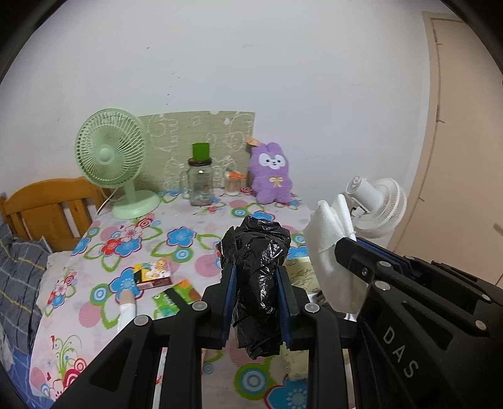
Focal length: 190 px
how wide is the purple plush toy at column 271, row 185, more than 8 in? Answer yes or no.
no
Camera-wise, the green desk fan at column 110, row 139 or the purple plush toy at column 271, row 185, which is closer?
the green desk fan
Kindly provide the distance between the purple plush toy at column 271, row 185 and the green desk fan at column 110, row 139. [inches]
19.0 in
